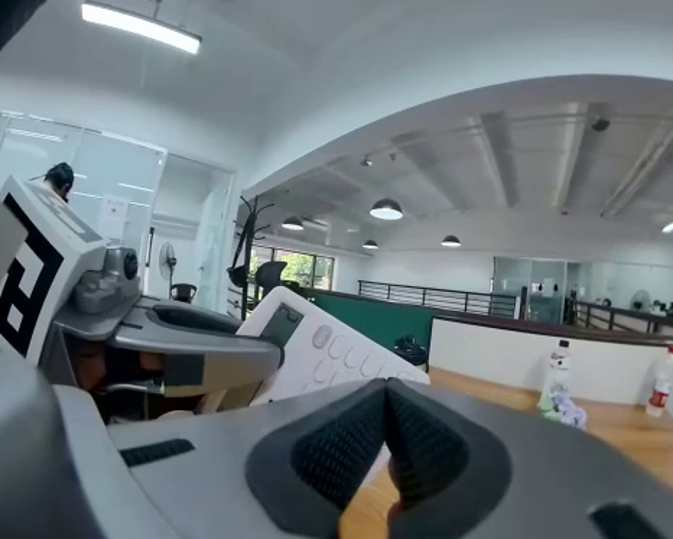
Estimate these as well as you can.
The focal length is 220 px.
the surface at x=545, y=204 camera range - 3.64 m
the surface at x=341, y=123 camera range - 1.52 m
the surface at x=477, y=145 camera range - 2.85 m
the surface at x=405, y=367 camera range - 0.15 m
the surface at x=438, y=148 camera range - 3.24 m
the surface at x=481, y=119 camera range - 2.27 m
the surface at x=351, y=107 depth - 1.47 m
